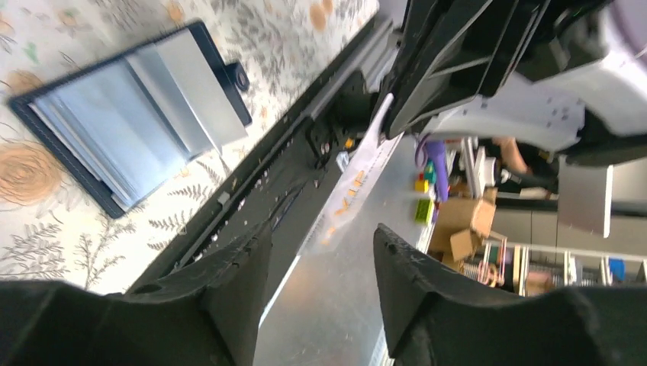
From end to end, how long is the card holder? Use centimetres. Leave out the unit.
15.1
